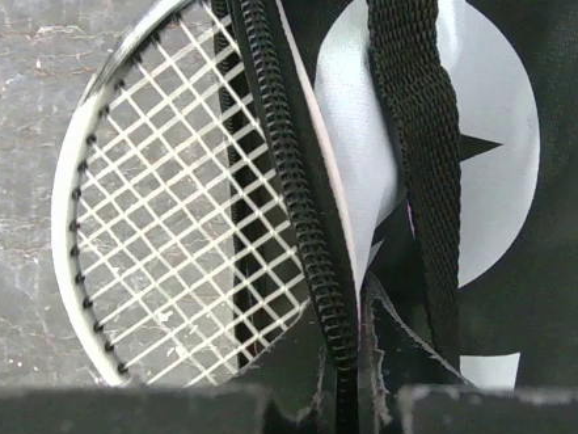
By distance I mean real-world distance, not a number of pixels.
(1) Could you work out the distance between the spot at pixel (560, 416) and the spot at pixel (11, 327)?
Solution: 44.0 centimeters
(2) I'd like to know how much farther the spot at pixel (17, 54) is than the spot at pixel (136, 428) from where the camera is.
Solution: 38.8 centimeters
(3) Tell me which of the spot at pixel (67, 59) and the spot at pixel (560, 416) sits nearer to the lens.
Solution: the spot at pixel (560, 416)
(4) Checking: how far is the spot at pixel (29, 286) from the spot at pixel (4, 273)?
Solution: 2.3 centimeters
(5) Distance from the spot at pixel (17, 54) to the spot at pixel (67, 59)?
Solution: 4.3 centimeters
